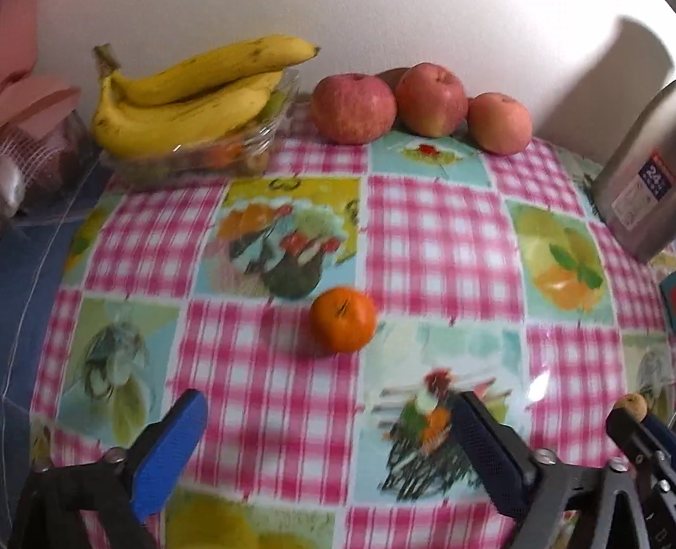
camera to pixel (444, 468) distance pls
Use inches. 5.8in
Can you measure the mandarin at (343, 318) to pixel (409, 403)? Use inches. 2.7in
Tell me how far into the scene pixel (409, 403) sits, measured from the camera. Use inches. 6.6in
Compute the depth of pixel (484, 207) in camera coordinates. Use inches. 9.3in
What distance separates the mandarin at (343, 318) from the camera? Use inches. 6.3in
